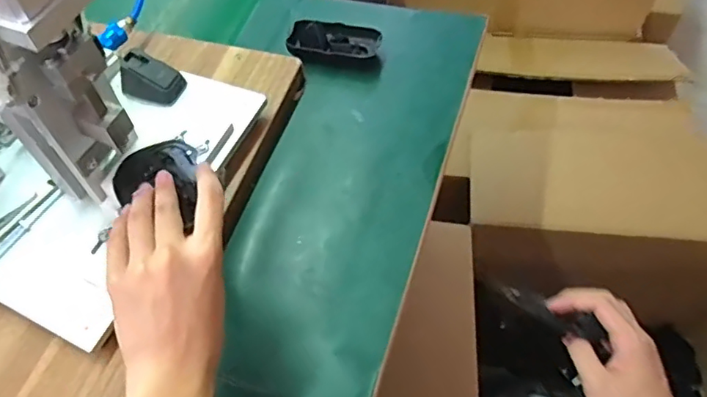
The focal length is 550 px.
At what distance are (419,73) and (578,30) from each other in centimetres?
62.5

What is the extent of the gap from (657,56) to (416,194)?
78.9 cm

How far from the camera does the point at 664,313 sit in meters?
1.24

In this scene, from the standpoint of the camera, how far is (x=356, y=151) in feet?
1.95

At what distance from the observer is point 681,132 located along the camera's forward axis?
3.447ft

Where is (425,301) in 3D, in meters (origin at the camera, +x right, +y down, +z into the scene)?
(0.102, 0.150, 0.831)

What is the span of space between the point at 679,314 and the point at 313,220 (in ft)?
3.27

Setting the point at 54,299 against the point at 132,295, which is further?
the point at 54,299

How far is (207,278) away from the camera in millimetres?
356

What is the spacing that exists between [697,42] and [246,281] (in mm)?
1747

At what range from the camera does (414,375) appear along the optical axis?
0.82 m

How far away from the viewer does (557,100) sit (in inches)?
41.43

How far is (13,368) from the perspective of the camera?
45.0 centimetres

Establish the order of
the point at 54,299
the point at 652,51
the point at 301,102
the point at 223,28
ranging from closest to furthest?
the point at 54,299, the point at 301,102, the point at 223,28, the point at 652,51

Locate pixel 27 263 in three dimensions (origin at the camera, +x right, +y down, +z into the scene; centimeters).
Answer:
(-29.9, 6.0, 47.6)

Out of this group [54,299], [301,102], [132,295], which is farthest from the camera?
[301,102]

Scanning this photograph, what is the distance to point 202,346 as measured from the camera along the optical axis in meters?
0.36

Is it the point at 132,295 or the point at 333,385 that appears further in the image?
the point at 333,385

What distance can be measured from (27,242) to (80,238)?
2.02 inches

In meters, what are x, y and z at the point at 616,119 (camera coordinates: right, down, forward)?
(0.463, -0.142, 1.055)

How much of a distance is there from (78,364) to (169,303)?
16.7cm

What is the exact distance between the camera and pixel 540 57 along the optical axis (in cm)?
111.6

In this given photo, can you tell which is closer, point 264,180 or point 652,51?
point 264,180
